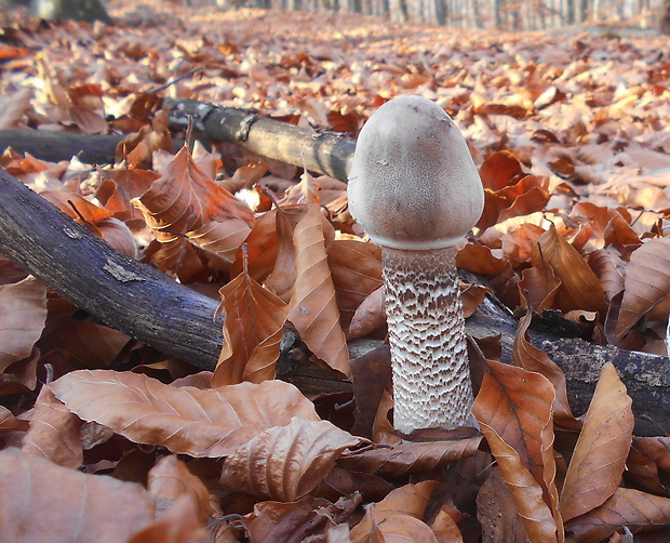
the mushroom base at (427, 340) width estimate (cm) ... 2.7
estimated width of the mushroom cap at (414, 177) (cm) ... 5.0
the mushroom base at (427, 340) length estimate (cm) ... 6.4
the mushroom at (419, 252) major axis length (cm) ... 11.0
